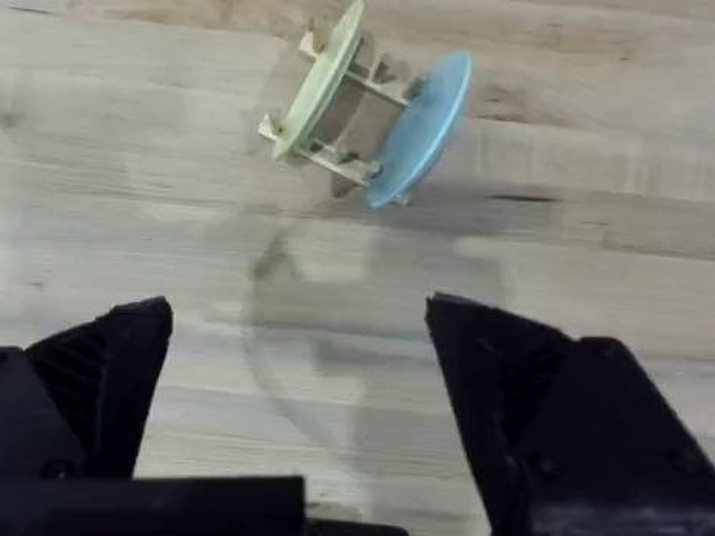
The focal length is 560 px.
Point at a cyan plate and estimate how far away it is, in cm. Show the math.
Position in the image: (427, 122)
Endpoints: (384, 205), (461, 51)
Size in the image = √((461 - 384)² + (205 - 51)²) = 172 px
Actual size ≈ 11.0 cm
Distance = focal length × actual size / size in the image = 560 × 11.0 / 172 = 35.8 cm
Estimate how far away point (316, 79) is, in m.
0.360
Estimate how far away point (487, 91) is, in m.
0.436
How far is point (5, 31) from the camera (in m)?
0.433
